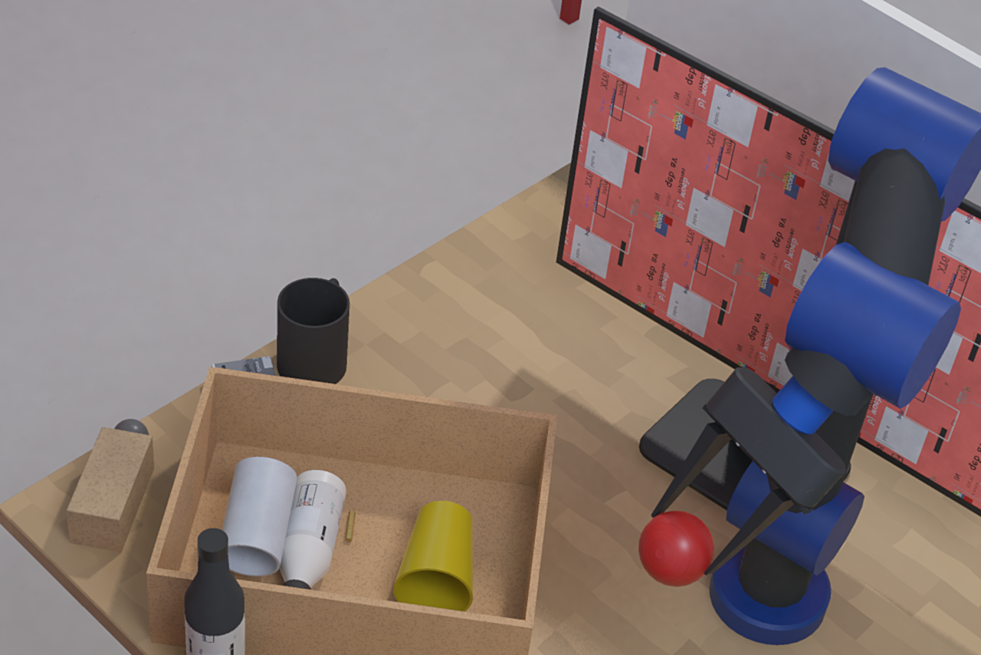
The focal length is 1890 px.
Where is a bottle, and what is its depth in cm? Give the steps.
Position in the image: (312, 528)
Edge pixels: (288, 525), (336, 534)
Size in the image = sqrt((336 - 288)^2 + (534 - 525)^2) = 49 px
Real size ≈ 5.4 cm
Depth = focal length * real size / size in the image = 1890 * 5.4 / 49 = 208.3 cm
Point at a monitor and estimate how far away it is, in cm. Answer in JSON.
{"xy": [739, 246], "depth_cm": 209.3}
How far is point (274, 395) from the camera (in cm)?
215.7
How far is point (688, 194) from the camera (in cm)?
210.2
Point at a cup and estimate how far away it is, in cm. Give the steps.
Position in the image: (438, 559)
Edge pixels: (406, 549), (472, 558)
Size in the image = sqrt((472 - 406)^2 + (558 - 549)^2) = 67 px
Real size ≈ 7.2 cm
Depth = focal length * real size / size in the image = 1890 * 7.2 / 67 = 203.1 cm
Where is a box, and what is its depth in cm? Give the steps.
Position in the image: (110, 489)
Edge pixels: (88, 546), (132, 432)
Size in the image = sqrt((132 - 88)^2 + (546 - 432)^2) = 122 px
Real size ≈ 13.9 cm
Depth = focal length * real size / size in the image = 1890 * 13.9 / 122 = 215.3 cm
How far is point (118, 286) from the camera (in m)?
3.54
